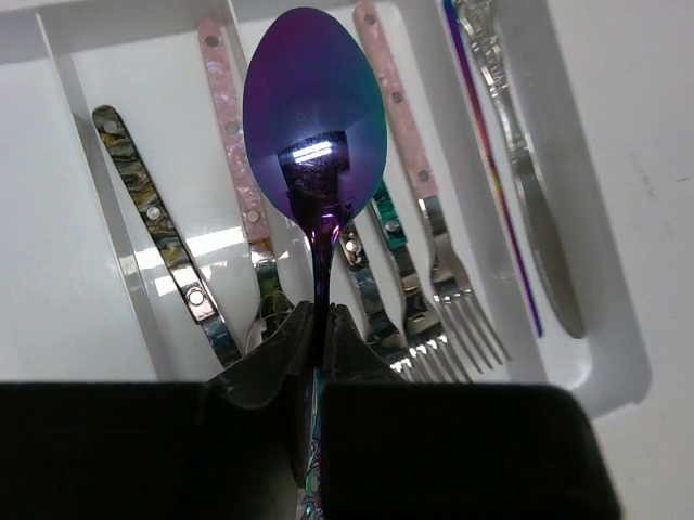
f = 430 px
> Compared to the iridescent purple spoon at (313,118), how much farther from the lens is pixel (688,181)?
17.3 cm
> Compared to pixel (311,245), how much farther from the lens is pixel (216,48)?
8.2 cm
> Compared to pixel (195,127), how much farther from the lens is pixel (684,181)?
8.3 cm
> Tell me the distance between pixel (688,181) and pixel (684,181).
0.3 cm
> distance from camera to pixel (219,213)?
21.9 cm
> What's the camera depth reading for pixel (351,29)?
23.9 cm
